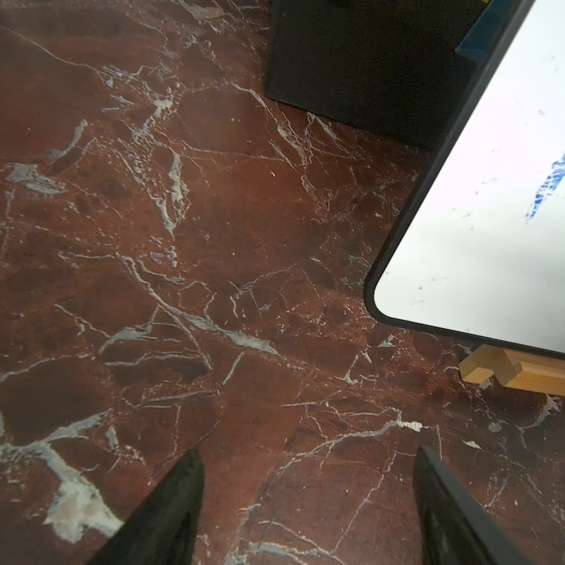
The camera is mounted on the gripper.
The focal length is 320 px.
From the fingertips, the distance to the wooden stand at pixel (526, 371) comes to 0.172 m.
